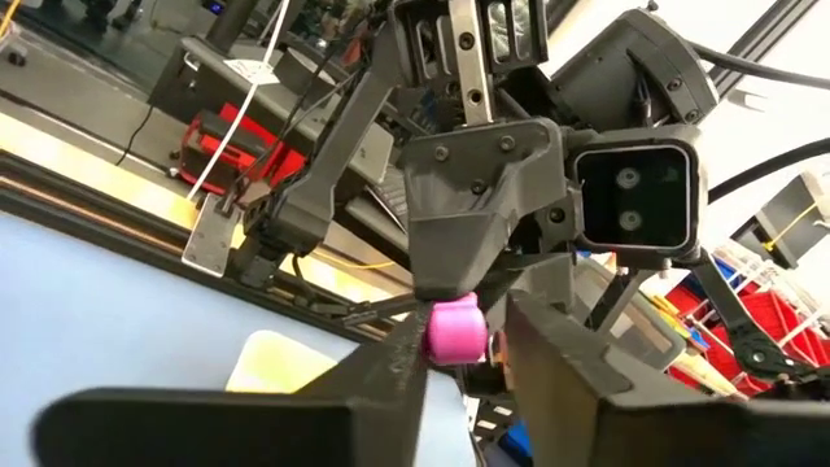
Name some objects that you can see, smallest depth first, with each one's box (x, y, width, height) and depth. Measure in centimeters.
1. pale yellow object: [226, 331, 111, 62]; 44.1 cm
2. pale yellow object: [0, 113, 390, 189]; 48.8 cm
3. pale yellow object: [672, 353, 71, 44]; 183.3 cm

